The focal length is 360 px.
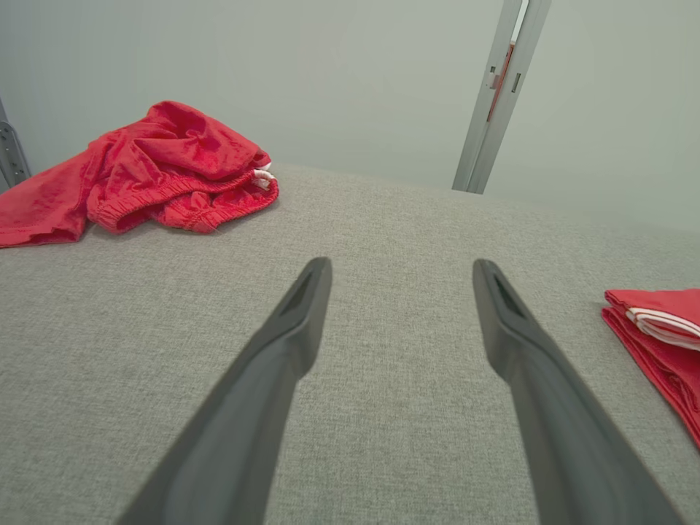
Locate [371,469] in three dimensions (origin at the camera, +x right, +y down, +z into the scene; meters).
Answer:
(0.011, 0.105, 0.182)

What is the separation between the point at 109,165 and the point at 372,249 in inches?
9.28

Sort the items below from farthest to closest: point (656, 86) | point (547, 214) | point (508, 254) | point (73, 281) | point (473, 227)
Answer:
point (656, 86)
point (547, 214)
point (473, 227)
point (508, 254)
point (73, 281)

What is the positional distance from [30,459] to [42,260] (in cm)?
16.0

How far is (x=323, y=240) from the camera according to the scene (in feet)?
1.050

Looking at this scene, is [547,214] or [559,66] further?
[559,66]

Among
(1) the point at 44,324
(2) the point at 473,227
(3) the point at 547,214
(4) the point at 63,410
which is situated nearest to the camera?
(4) the point at 63,410

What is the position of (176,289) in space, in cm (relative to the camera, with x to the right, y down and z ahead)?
(-12.0, 1.9, 26.2)

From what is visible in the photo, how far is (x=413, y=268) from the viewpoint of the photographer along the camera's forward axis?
30.0cm

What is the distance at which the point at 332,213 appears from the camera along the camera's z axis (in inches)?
14.24

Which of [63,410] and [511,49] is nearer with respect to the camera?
[63,410]

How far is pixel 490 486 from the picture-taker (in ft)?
0.584

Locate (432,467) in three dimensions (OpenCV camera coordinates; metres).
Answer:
(0.043, 0.108, 0.184)

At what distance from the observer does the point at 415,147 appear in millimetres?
732

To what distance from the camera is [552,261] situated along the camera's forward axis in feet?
1.081

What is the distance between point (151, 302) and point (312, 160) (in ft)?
1.906

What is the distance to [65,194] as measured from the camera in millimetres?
301

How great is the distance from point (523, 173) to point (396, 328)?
0.647m

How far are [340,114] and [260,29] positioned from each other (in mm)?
202

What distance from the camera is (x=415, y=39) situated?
2.031 feet

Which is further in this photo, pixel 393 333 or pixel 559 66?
pixel 559 66

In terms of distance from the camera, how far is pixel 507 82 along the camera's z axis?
63.9cm

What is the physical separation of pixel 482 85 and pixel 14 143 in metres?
1.008
